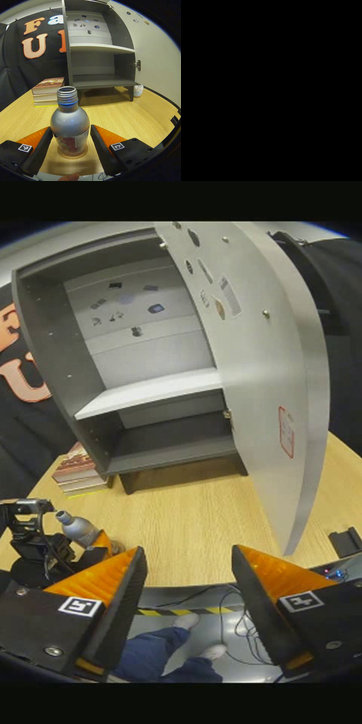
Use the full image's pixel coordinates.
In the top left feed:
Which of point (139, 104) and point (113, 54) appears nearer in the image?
point (139, 104)

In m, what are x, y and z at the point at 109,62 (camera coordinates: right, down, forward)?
(0.175, -0.267, 0.647)

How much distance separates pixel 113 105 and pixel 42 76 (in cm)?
76.8

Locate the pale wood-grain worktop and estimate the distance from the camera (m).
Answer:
(123, 113), 0.381 m

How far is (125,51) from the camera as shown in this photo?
1.310ft

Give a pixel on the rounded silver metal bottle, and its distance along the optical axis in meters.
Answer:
(70,123), 0.097 meters

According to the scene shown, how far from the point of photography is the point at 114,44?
58.1 centimetres

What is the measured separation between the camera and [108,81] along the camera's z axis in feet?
1.47

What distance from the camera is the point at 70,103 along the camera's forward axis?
98 millimetres

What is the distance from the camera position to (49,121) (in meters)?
0.30

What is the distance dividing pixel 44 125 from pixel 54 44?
0.83 m

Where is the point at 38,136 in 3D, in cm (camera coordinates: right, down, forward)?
(-7.2, 8.0, 8.5)

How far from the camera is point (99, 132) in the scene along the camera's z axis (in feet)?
0.40

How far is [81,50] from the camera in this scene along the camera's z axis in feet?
1.42

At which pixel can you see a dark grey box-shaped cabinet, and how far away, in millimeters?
(100, 63), 632 millimeters

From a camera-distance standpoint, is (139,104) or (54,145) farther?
(139,104)

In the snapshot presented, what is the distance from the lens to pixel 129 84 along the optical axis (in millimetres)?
425

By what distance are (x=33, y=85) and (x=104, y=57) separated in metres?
0.84

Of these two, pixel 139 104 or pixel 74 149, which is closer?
pixel 74 149

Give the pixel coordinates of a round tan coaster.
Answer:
(72, 155)

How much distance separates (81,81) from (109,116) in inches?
9.90
